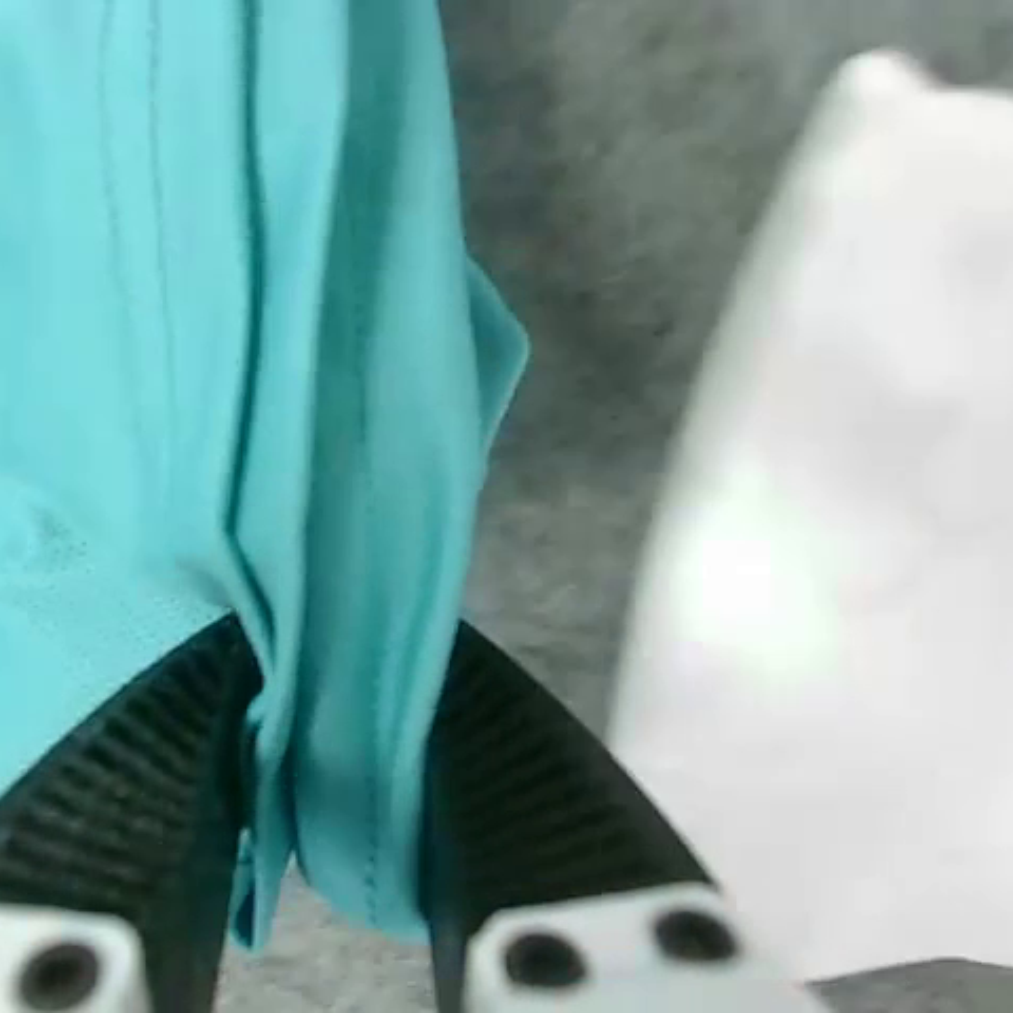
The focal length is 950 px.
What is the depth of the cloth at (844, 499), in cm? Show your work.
True span: about 16.0 cm
Edge pixels: (844, 72), (844, 971)
Apparent span = 971 - 72 = 899 px
Depth = focal length * true span / apparent span = 950 * 16.0 / 899 = 16.9 cm
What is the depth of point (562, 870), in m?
0.083
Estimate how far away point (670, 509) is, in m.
0.163
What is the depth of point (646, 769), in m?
0.176
